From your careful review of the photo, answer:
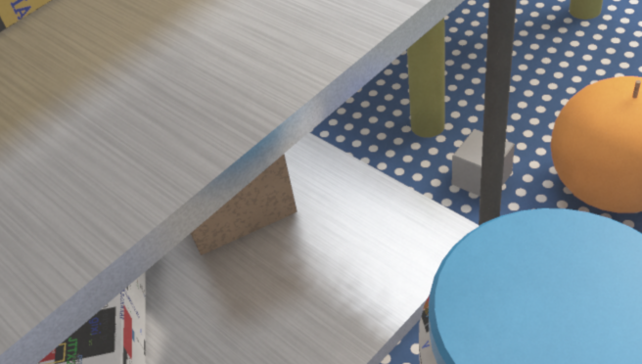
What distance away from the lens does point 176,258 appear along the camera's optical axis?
0.428 m

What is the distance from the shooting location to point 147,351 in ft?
1.277

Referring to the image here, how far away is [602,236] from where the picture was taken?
0.252 meters

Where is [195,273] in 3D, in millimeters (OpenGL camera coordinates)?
(-70, -51, -420)

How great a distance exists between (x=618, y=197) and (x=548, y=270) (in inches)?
6.71

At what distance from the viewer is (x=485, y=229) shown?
0.259m

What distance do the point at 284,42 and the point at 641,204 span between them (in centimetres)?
23.2

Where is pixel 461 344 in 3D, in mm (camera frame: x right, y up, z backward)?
(43, -49, -231)

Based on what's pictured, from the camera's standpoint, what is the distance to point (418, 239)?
1.369ft

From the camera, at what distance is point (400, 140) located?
1.599 feet

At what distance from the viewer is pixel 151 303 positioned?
0.409 meters

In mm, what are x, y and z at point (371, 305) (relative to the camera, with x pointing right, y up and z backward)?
(26, -64, -392)

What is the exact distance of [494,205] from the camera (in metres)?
0.392

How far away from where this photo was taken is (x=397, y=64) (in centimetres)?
53.9
